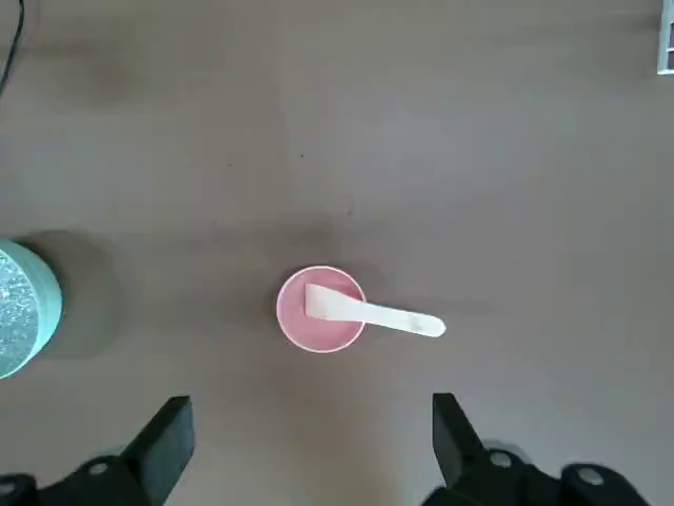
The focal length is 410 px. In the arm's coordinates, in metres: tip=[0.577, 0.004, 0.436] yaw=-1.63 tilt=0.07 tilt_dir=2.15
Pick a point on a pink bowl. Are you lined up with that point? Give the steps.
Pink bowl: at (319, 336)
Going straight down, the gripper lands at: (349, 245)
Error right in the image ≈ -0.042 m
Error up in the image ≈ -0.123 m
Image right, in the arm's axes = (cos(yaw), sin(yaw)) = (cos(-1.63), sin(-1.63)) = (-0.059, -0.998)
Image up, in the arm's axes = (-sin(yaw), cos(yaw)) = (0.998, -0.059)
Move = error right × image right + error up × image up = -0.042 × (-0.059, -0.998) + (-0.123) × (0.998, -0.059) = (-0.120, 0.049) m
Target = tip + move = (0.577, 0.004) + (-0.120, 0.049) = (0.457, 0.053) m
Length of the move = √((-0.120)² + 0.049²) = 0.130 m
Lined up (within 0.02 m)? 0.130 ≥ 0.02, so no
